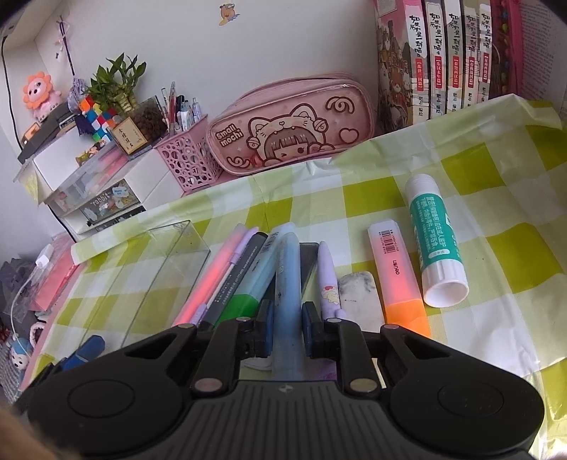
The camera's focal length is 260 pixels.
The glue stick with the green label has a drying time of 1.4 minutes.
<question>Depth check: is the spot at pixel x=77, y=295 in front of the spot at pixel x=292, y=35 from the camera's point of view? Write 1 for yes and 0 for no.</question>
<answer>0</answer>
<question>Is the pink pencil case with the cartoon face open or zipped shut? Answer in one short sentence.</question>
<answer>The pink pencil case is zipped shut.</answer>
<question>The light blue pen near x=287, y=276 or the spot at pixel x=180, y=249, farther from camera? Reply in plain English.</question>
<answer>It would be the spot at pixel x=180, y=249.</answer>
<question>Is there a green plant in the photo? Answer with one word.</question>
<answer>Yes</answer>
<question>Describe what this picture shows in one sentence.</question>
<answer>A black gripper reaches over a desk with a green and white checkered cloth, where pens, a highlighter and a glue stick lie in front of a pink pencil case, a row of books and a potted plant.</answer>
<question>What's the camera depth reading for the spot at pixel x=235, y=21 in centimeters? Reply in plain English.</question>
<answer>I'd estimate 27.1 cm.</answer>
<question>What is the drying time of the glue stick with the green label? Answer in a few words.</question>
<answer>1.4 minutes</answer>
